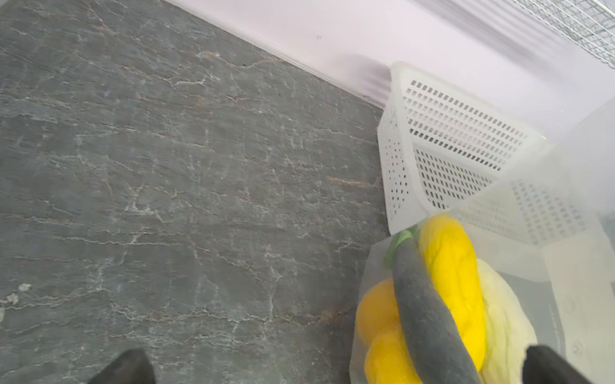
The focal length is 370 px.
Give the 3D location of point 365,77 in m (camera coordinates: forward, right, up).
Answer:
(0.636, 0.103, 0.189)

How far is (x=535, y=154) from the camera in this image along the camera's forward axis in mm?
635

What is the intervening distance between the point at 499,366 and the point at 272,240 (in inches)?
9.18

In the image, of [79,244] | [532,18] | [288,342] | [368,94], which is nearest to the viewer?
[79,244]

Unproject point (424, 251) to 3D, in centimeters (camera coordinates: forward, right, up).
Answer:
(30.0, 9.5, -4.3)

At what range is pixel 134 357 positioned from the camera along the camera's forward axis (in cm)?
10.0

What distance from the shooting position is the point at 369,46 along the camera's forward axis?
59.6cm

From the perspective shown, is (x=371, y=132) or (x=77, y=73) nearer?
(x=77, y=73)

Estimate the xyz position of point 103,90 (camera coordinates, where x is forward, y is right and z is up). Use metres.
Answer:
(0.415, -0.222, 0.105)

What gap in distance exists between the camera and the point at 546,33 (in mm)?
550

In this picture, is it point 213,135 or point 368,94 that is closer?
point 213,135

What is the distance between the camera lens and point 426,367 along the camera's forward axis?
9.41 inches

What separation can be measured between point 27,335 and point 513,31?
2.210 feet

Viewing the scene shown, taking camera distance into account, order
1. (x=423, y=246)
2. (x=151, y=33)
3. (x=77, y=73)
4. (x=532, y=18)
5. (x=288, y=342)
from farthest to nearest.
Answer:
(x=532, y=18) → (x=151, y=33) → (x=77, y=73) → (x=288, y=342) → (x=423, y=246)

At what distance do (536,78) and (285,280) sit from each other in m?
0.54

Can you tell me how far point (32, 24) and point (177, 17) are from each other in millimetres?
172

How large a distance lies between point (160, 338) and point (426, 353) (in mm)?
209

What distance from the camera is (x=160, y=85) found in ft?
1.49

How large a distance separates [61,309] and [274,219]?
201 millimetres

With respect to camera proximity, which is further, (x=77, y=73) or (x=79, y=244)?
(x=77, y=73)

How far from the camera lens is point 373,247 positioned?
0.44 metres

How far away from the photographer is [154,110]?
0.43 m

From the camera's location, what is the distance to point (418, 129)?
59.8 cm
